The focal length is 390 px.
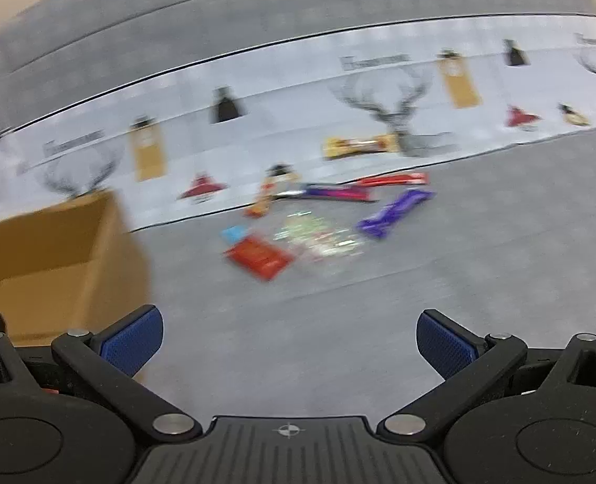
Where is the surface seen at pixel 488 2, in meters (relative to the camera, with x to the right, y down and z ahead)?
(0.407, -0.497, 0.647)

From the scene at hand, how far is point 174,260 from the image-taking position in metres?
0.537

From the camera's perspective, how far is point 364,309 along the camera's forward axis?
41.8 cm

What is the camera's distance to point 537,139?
0.604m

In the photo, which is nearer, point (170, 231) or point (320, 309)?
point (320, 309)

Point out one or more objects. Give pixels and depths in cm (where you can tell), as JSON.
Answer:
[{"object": "clear candy bag", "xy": [321, 240]}, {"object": "purple bar", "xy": [394, 213], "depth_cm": 51.2}, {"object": "gold bar", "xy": [360, 145], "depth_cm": 65.2}, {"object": "red packet", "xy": [260, 258], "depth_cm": 49.6}]

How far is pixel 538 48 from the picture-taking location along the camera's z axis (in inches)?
26.20

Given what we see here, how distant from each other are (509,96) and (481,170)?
0.237m

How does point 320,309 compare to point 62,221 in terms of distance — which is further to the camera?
point 62,221

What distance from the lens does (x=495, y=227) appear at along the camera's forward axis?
18.51 inches

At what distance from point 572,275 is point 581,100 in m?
0.515

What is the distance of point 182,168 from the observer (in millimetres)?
686

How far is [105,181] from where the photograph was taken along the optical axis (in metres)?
0.695

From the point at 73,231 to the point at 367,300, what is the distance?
0.399 m

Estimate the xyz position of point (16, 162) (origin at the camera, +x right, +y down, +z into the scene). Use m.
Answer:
(-0.572, -0.152, 0.637)

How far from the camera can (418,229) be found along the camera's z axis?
1.630ft

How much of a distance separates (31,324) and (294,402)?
36.4 centimetres

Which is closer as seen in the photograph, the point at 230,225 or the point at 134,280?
the point at 134,280
